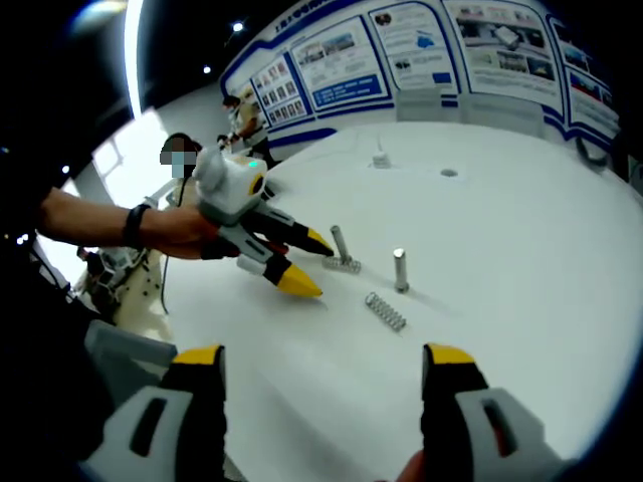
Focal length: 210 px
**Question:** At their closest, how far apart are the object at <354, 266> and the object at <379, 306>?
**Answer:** 51 mm

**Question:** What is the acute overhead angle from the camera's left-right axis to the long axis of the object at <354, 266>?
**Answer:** 28 deg

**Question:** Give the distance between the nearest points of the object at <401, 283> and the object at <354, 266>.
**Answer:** 58 mm

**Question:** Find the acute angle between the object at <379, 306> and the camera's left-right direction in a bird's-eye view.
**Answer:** 58 deg

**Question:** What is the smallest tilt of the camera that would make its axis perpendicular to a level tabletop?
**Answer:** 54 deg

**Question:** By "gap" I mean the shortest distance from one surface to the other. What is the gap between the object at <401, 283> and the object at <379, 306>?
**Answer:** 21 mm

